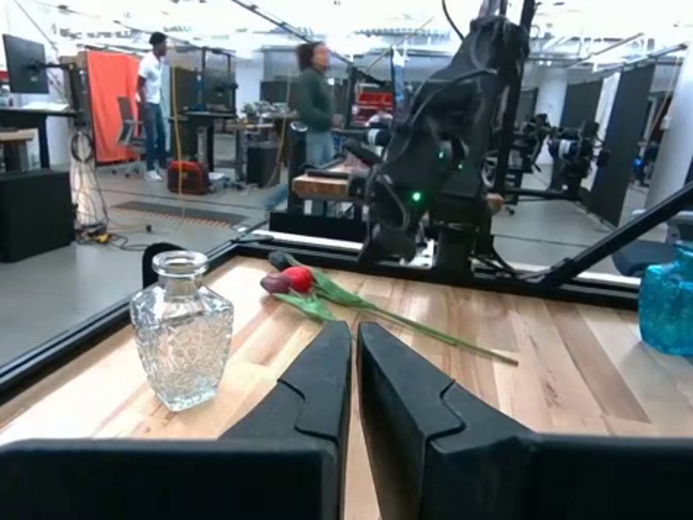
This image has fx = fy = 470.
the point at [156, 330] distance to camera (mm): 359
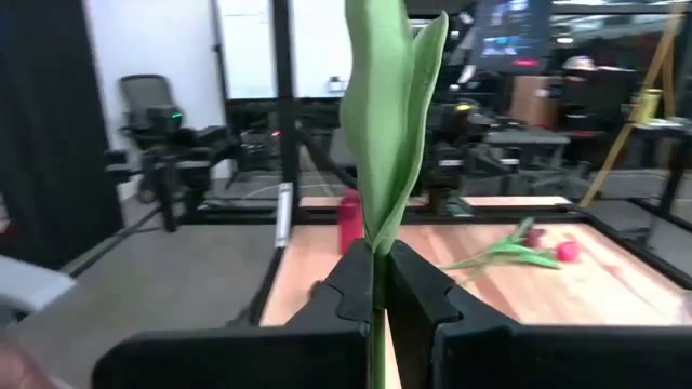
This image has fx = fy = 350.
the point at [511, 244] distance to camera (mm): 735
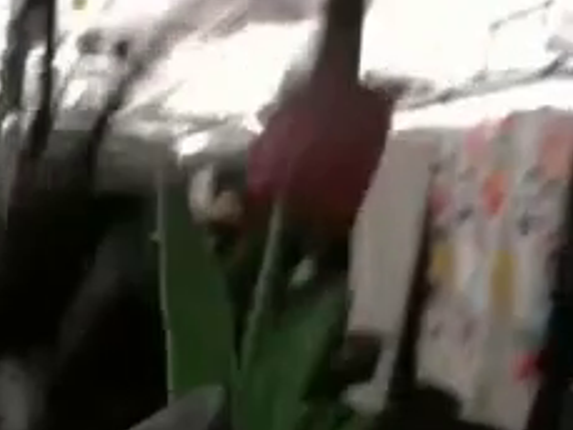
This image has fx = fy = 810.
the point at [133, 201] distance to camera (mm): 309
